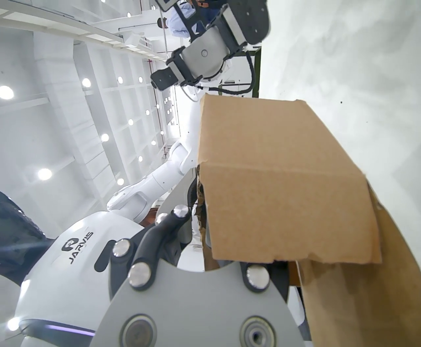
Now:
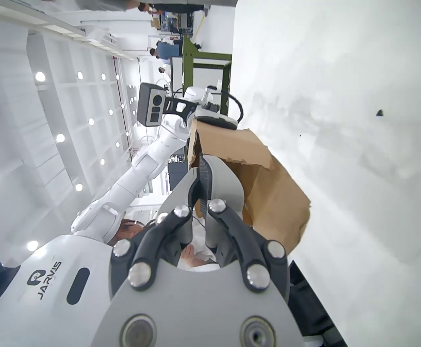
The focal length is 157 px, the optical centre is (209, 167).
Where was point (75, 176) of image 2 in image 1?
[117, 171]
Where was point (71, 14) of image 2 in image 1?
[110, 22]
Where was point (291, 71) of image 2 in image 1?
[326, 29]
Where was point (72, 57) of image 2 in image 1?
[112, 63]
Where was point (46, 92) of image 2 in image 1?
[92, 96]
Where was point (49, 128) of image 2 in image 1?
[95, 129]
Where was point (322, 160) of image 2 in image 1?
[370, 126]
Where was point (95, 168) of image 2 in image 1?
[134, 164]
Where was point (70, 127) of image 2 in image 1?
[113, 128]
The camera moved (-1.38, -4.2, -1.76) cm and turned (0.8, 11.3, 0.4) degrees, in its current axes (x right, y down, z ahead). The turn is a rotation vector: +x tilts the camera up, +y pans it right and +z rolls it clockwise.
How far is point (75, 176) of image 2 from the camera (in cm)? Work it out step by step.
In image 1: (117, 171)
Lens distortion: too large to triangulate
Estimated depth: about 434.8 cm
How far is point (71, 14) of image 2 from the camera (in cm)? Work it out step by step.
In image 1: (110, 22)
Lens distortion: too large to triangulate
Estimated depth: about 320.8 cm
